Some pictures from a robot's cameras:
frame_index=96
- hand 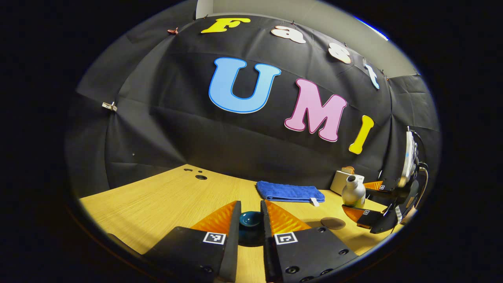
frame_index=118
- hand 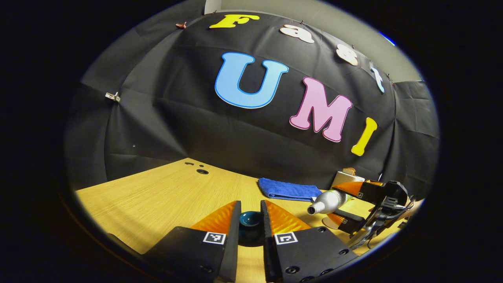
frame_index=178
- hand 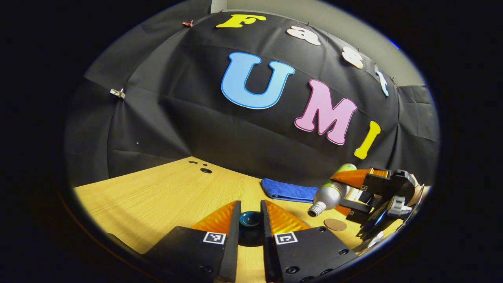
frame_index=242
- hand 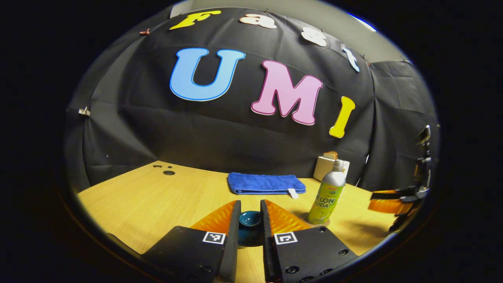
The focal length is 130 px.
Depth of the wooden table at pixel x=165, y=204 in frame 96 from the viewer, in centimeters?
22.6

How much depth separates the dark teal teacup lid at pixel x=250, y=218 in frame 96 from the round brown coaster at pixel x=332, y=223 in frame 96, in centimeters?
15.9

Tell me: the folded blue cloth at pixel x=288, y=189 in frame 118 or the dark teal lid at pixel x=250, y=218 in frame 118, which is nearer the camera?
dark teal lid

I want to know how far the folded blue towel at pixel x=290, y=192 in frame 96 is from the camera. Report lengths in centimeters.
52.5

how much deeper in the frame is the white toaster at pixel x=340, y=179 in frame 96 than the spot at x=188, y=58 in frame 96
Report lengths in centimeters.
18.4

